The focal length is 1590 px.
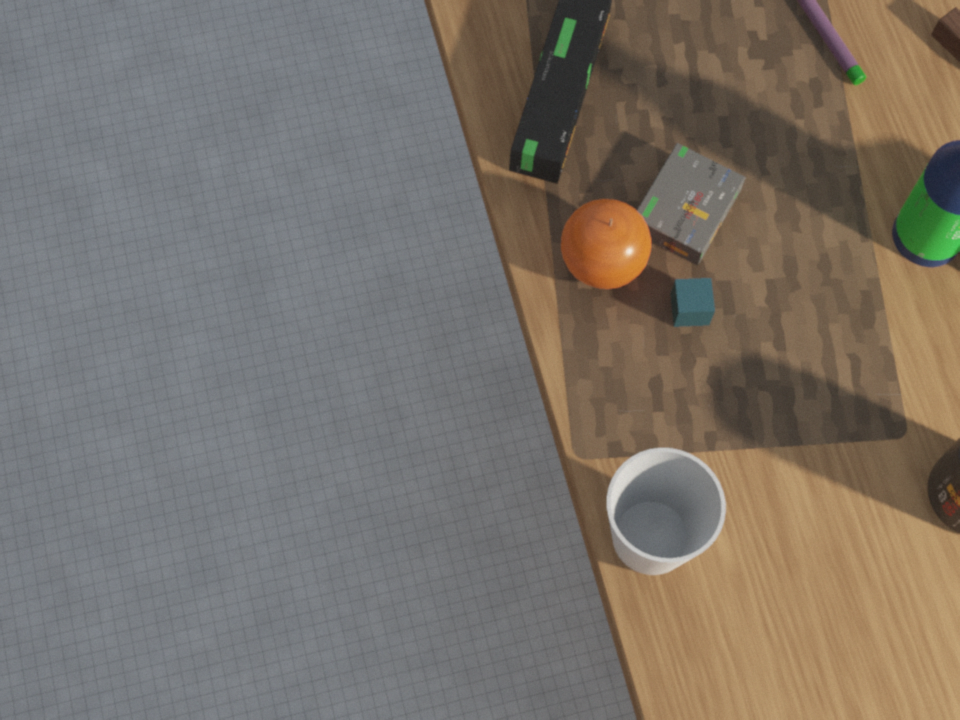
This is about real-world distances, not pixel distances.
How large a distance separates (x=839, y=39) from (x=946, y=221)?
240mm

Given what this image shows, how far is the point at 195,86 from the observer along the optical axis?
7.178ft

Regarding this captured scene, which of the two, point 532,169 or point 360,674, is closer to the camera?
point 532,169

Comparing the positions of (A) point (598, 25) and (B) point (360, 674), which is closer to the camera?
(A) point (598, 25)

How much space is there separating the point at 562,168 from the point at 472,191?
2.375 feet

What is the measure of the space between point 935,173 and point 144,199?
1.17m

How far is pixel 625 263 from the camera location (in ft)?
4.35

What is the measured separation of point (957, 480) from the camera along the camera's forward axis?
124.2cm

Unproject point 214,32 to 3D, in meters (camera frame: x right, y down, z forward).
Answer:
(-0.372, -0.458, 2.221)

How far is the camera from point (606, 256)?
1322 mm

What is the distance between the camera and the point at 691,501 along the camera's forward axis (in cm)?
127.1

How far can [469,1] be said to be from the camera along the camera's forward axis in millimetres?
1487

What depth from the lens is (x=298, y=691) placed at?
6.180 feet

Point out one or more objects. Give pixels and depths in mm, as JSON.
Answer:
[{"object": "block", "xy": [692, 302], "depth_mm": 1343}]

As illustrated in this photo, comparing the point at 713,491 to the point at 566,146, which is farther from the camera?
the point at 566,146

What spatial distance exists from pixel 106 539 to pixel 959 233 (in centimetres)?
110.6

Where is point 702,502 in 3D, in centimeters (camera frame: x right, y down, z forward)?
(17.6, 11.3, 125.3)

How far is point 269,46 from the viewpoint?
7.266ft
